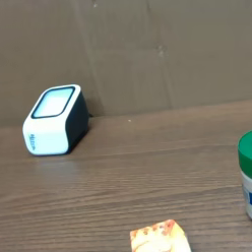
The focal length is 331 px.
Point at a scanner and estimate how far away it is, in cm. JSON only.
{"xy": [55, 118], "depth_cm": 57.6}
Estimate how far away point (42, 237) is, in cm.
39.8
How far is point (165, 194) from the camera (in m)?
0.417
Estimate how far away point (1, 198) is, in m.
0.497
